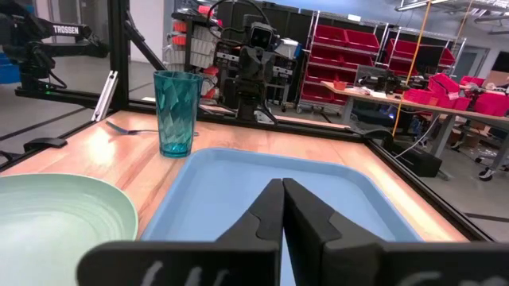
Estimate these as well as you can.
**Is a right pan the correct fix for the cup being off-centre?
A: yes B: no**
B

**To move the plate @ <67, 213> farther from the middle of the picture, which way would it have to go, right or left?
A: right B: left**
B

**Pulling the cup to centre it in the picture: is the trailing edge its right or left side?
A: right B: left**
B

